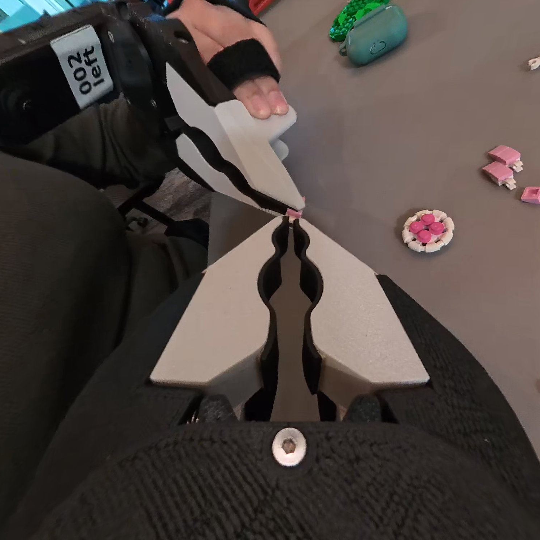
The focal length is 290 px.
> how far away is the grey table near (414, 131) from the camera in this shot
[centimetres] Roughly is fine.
About 21 cm
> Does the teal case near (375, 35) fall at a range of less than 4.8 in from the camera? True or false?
False
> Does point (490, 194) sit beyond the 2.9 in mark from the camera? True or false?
True
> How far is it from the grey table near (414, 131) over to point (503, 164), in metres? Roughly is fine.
About 0.07 m
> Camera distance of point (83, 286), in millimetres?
About 257 mm
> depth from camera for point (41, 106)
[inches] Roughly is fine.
About 7 in
